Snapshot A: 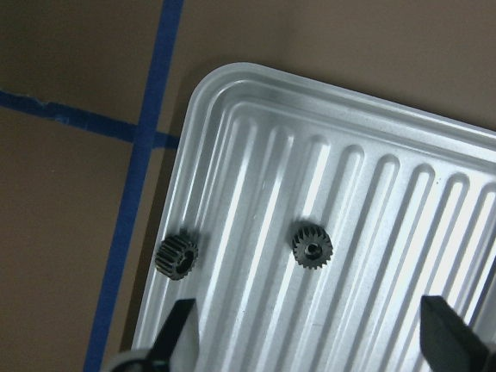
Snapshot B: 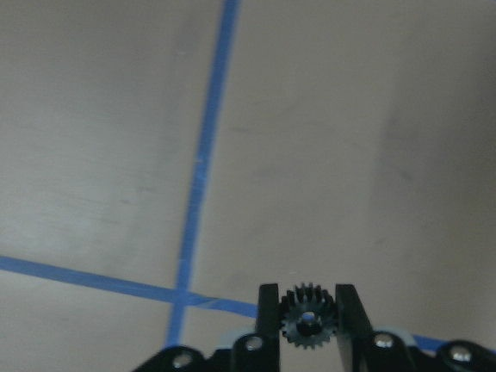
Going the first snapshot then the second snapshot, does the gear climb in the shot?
no
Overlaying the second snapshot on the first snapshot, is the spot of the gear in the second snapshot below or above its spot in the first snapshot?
below
